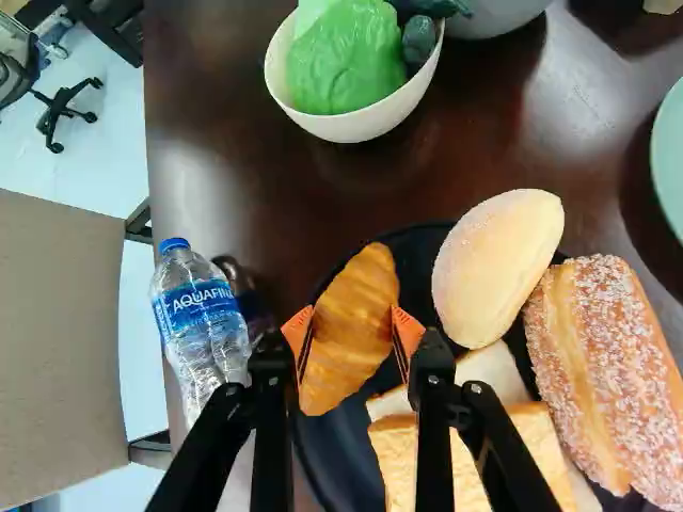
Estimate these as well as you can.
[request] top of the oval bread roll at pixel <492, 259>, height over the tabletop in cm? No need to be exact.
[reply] 6
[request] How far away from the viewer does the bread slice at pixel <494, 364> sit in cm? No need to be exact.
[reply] 17
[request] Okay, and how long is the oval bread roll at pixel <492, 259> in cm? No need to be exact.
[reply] 11
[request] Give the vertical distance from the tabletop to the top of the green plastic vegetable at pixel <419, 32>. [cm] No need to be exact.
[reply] 8
